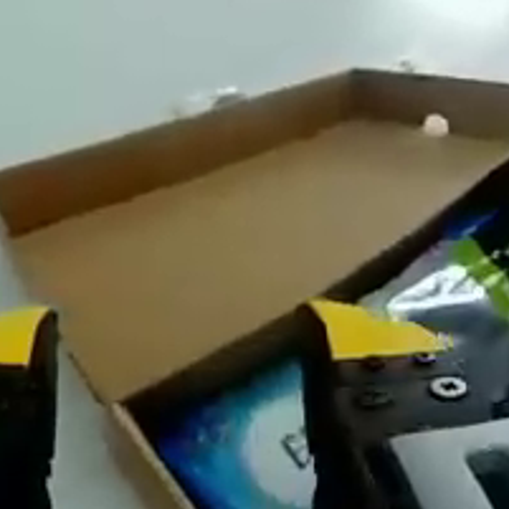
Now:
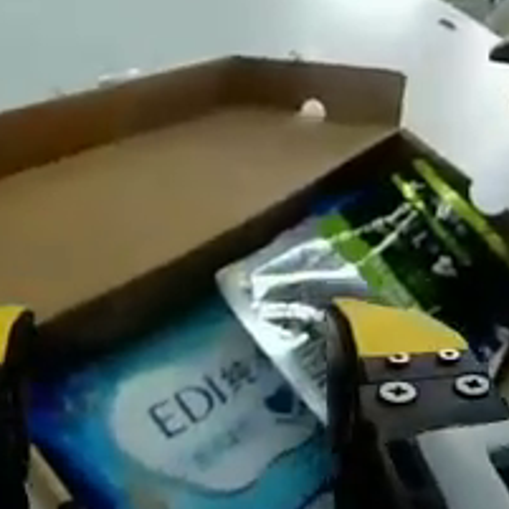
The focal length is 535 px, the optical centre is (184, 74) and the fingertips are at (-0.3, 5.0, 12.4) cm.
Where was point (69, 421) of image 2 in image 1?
[200, 452]
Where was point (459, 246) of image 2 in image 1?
out of view
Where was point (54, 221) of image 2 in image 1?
[187, 250]
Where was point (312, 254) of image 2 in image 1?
[447, 280]
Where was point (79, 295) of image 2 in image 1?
[216, 324]
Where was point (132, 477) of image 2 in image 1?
out of view
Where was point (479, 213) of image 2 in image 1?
out of view
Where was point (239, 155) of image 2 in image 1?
[368, 176]
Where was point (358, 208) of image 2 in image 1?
[489, 232]
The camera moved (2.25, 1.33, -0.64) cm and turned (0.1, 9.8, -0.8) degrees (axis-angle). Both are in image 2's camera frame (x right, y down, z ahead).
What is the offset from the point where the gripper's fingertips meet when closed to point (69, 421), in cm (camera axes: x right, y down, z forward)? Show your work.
Same point in image 1: (200, 452)
Lens distortion: too large to triangulate
Estimated depth ≈ 18.6 cm
Right of the camera ≈ -4.8 cm
Down from the camera ≈ 14.5 cm
From the fingertips = (right, down, depth) - fingertips = (-4.8, 14.5, 18.6) - (-0.3, 5.0, 12.4) = (-4.5, 9.5, 6.2) cm
Would closing now pinch that exact spot? no
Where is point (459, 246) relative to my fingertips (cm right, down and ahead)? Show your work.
Same point in image 1: out of view, so can't triangulate
Estimated depth ≈ 26.1 cm
Right of the camera ≈ 15.5 cm
Down from the camera ≈ 9.7 cm
From the fingertips = (right, down, depth) - fingertips = (15.5, 9.7, 26.1) - (-0.3, 5.0, 12.4) = (15.8, 4.7, 13.7) cm
Would closing now pinch that exact spot? no
